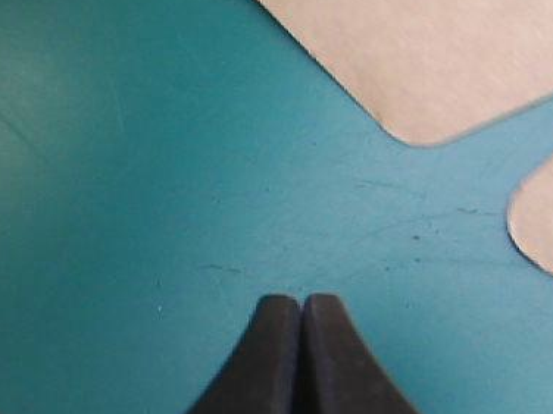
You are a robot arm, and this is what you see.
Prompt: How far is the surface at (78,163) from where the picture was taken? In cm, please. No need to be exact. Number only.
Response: 30

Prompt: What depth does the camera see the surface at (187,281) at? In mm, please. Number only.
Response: 284

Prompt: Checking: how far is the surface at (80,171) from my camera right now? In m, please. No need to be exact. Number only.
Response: 0.30

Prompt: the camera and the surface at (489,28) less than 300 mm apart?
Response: yes

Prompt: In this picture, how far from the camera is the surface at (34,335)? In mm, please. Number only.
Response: 289

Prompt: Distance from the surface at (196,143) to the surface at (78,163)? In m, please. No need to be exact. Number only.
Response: 0.05

